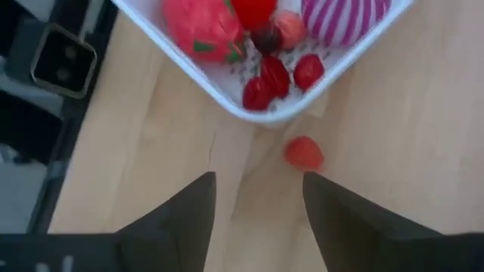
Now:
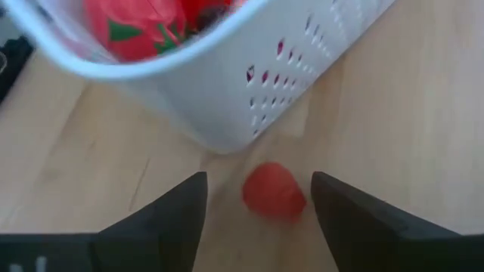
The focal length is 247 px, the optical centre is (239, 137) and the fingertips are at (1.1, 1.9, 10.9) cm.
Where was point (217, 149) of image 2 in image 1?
[265, 125]
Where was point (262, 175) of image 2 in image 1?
[298, 145]
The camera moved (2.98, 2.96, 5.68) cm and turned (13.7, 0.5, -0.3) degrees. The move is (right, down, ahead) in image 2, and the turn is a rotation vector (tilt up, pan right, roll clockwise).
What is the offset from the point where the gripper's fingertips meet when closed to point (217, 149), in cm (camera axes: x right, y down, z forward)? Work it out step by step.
Same point in image 1: (265, 125)
Lens distortion: small
With the camera's turn undone = (265, 125) rotated by (-13.7, -0.5, 0.3) degrees = (263, 185)
Parallax in x = 263 - 217 = 46 px
Pixels from centre = 263 - 239 = 24 px
Depth = (focal length × move right - pixels from centre × move ahead) / parallax = (247 × 2.98 - 24 × 5.68) / 46 = (736.06 - 136.32) / 46 = 599.74 / 46 = 13.0 cm
Right of the camera = (x - centre x) × depth / focal length = (217 - 239) × 13.0 / 247 = -1.2 cm
Down from the camera = (y - centre y) × depth / focal length = (149 - 137) × 13.0 / 247 = 0.6 cm
Offset = (right, down, depth) - fingertips = (-1.2, 0.6, 13.0) - (1.1, 1.9, 10.9) = (-2.3, -1.3, 2.1) cm
Is that point where the fingertips would close? no
